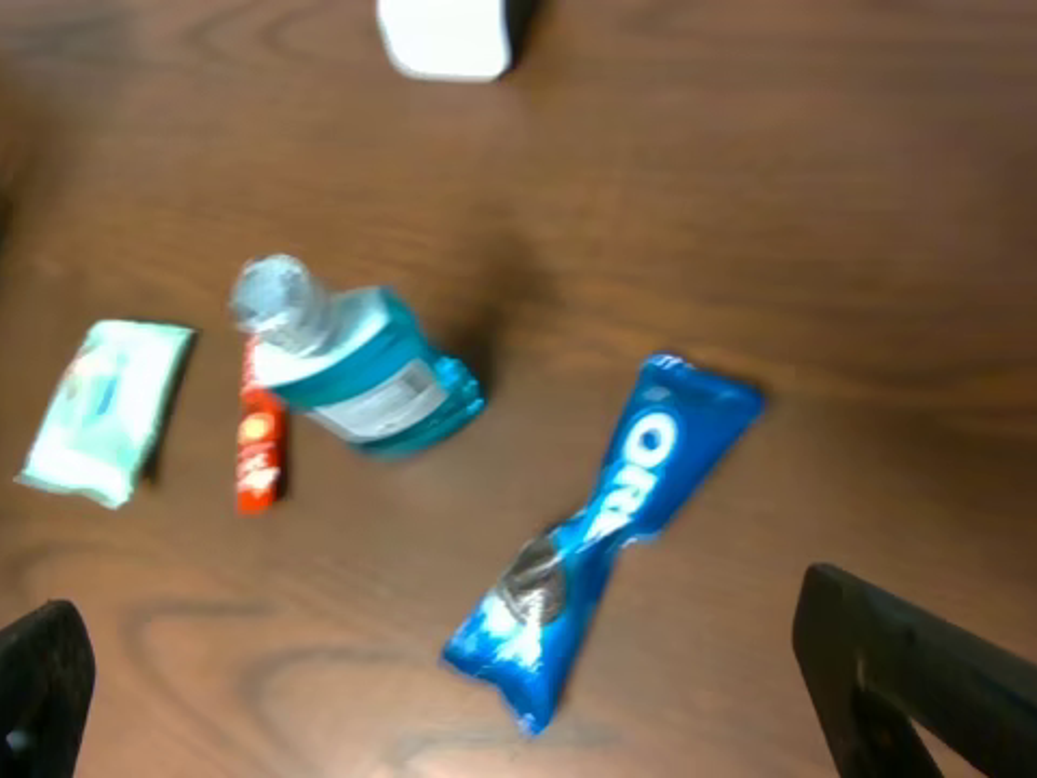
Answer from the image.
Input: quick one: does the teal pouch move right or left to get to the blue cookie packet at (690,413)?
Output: right
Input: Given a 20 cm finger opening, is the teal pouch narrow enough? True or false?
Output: True
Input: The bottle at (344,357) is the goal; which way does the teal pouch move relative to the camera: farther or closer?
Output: closer
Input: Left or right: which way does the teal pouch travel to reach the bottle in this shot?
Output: right
